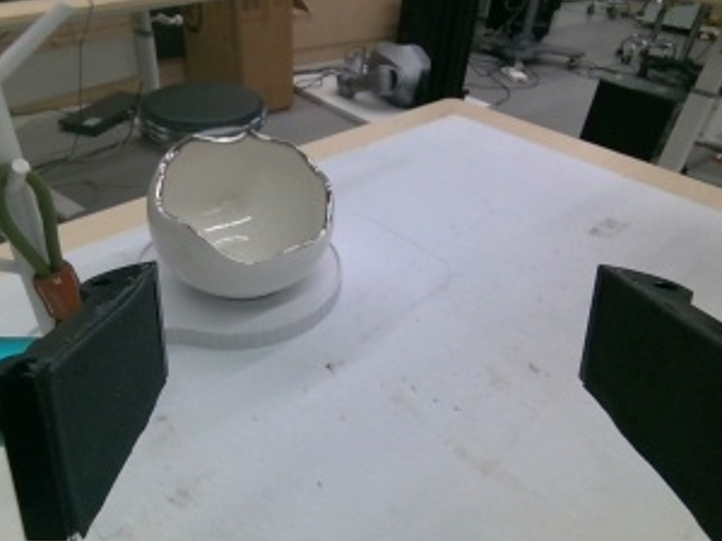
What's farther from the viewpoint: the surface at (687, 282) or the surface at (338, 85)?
The surface at (338, 85).
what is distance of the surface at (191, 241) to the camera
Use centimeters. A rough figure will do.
33 centimetres.
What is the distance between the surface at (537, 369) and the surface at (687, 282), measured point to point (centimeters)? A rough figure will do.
21 centimetres.
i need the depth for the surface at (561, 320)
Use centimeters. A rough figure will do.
43 centimetres.
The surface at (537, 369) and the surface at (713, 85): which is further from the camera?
The surface at (713, 85).
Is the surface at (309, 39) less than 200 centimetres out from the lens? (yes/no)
No.
